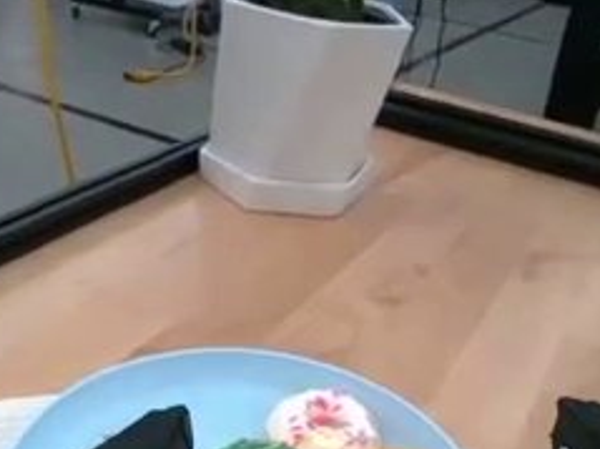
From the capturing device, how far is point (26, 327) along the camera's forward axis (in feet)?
1.380

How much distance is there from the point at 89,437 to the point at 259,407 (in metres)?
0.079

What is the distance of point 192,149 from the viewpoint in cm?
63.0

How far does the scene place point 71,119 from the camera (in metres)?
3.085

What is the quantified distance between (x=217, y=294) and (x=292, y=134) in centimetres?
13.9

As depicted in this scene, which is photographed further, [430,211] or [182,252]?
[430,211]

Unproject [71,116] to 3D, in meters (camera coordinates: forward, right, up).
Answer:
(3.110, -0.868, 0.406)

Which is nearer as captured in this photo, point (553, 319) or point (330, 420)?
point (330, 420)

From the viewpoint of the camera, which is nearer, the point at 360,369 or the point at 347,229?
the point at 360,369

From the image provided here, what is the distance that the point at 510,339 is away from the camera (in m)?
0.470

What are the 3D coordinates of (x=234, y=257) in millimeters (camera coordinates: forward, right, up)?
(520, -42, -21)

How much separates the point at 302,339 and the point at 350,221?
0.166 metres

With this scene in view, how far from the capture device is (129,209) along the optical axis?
563 mm

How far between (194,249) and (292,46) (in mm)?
144

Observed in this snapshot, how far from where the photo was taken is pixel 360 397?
371 millimetres

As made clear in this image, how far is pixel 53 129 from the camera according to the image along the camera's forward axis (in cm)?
299.4

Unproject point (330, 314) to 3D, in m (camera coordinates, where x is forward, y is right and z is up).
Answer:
(0.469, 0.017, -0.053)

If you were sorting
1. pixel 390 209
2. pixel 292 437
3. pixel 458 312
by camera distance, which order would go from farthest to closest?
1. pixel 390 209
2. pixel 458 312
3. pixel 292 437

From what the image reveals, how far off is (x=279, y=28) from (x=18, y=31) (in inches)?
157.54

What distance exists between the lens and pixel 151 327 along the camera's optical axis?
435mm

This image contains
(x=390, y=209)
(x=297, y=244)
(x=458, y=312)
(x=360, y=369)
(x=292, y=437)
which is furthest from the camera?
(x=390, y=209)

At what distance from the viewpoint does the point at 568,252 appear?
1.947 ft

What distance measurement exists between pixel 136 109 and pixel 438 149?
2.682m
